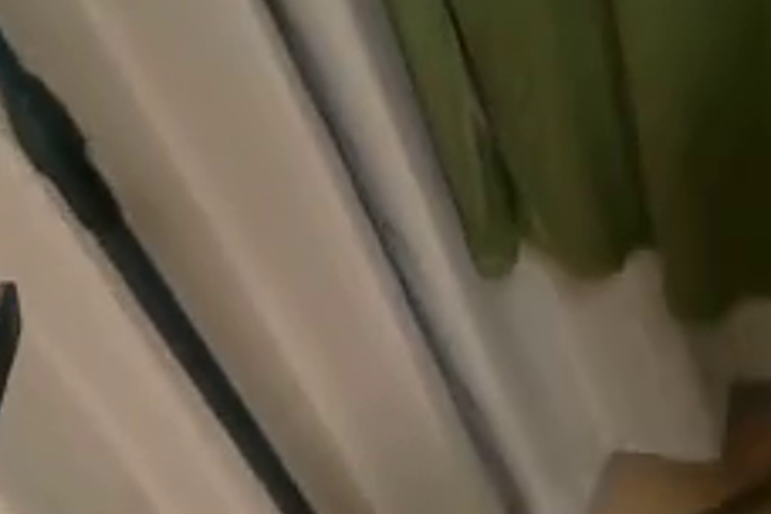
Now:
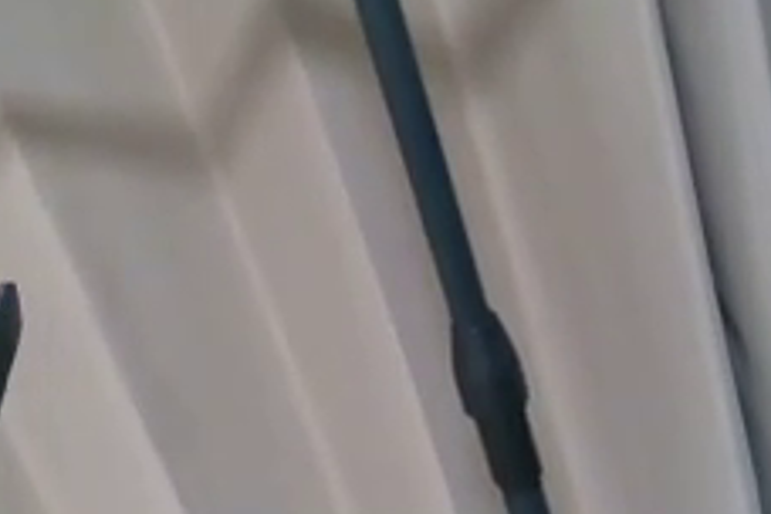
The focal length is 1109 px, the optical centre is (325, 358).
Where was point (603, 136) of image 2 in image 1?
out of view
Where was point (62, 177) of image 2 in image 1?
out of view
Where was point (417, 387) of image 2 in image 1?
[18, 148]
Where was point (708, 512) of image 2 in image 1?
[312, 205]
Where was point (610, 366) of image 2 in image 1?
[197, 92]
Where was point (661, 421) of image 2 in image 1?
[252, 133]
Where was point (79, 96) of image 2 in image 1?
out of view
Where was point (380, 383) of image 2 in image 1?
out of view
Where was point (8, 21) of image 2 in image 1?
out of view
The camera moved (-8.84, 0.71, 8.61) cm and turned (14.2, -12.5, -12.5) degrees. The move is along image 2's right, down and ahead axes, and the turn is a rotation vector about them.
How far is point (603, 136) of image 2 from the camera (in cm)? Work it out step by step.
In image 1: out of view, so can't triangulate
Depth ~ 69.0 cm
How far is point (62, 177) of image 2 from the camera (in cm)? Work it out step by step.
In image 1: out of view, so can't triangulate
Depth ~ 67.7 cm
